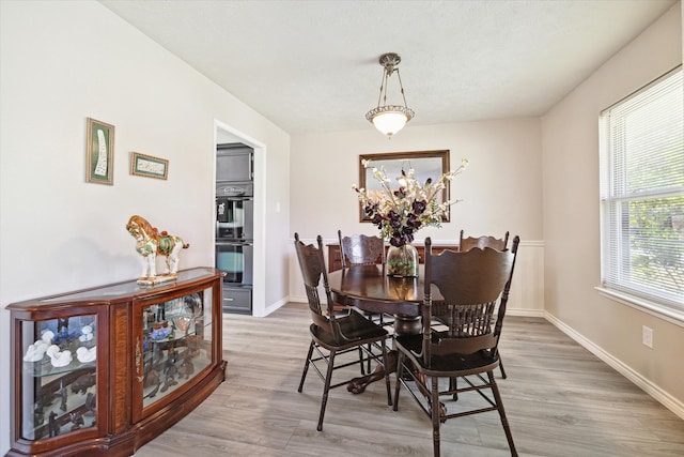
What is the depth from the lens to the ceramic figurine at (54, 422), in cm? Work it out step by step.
Opposite edges: (52, 411), (53, 436)
Physical span across the line of sight ~ 12.1 cm
Span in the image = sqrt((53 - 52)**2 + (436 - 411)**2) = 25 px
Focal length ~ 300 px
Distance = focal length * physical span / span in the image = 300 * 12.1 / 25 = 145.2 cm
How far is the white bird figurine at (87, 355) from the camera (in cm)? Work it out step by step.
Opposite edges: (76, 354), (96, 354)
Physical span across the line of sight ~ 9.9 cm
Span in the image = 96 - 76 = 20 px
Distance = focal length * physical span / span in the image = 300 * 9.9 / 20 = 148.5 cm
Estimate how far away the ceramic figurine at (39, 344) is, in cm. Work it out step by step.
Opposite edges: (52, 331), (27, 362)
Physical span across the line of sight ~ 18.7 cm
Span in the image = sqrt((52 - 27)**2 + (362 - 331)**2) = 40 px
Distance = focal length * physical span / span in the image = 300 * 18.7 / 40 = 140.2 cm
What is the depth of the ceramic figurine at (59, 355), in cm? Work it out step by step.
Opposite edges: (46, 354), (71, 354)
Physical span across the line of sight ~ 12.3 cm
Span in the image = 71 - 46 = 25 px
Distance = focal length * physical span / span in the image = 300 * 12.3 / 25 = 147.6 cm
